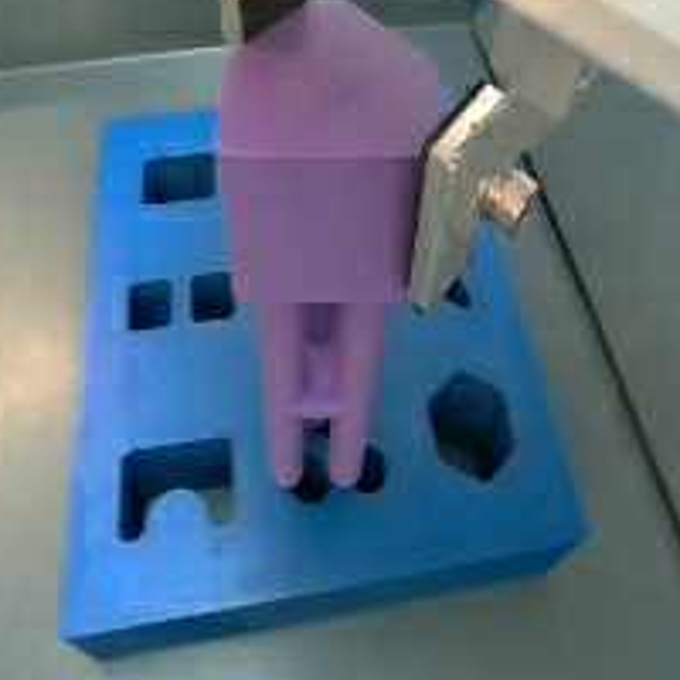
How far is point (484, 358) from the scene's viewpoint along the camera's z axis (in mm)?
276

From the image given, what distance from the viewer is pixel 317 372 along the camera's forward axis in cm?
19.6

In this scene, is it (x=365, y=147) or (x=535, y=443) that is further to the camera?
(x=535, y=443)

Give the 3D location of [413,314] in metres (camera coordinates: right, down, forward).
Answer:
(0.039, -0.010, 0.283)

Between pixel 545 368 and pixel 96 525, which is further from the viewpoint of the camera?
pixel 545 368

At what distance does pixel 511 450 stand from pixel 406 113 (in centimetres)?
17.6

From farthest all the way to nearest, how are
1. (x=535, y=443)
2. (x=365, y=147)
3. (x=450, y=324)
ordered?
(x=450, y=324) > (x=535, y=443) > (x=365, y=147)

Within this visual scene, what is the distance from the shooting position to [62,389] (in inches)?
11.98

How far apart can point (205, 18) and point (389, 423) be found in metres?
0.309

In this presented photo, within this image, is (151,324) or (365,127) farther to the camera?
(151,324)

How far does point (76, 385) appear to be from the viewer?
1.004 ft

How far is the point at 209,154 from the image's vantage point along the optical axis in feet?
1.051

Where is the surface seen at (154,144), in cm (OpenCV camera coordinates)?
(-11.5, -9.1, 31.9)

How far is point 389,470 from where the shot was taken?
0.248 m

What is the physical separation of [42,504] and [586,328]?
0.333 m

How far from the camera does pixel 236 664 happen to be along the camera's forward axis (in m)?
0.257

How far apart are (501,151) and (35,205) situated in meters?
0.353

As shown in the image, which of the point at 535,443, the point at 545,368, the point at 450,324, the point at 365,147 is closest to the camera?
the point at 365,147

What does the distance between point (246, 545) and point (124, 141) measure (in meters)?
0.205

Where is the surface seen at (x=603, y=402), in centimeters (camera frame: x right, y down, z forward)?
(16.0, 2.8, 32.8)

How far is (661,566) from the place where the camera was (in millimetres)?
291

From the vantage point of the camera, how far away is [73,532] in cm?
22.6

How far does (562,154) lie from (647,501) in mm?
182
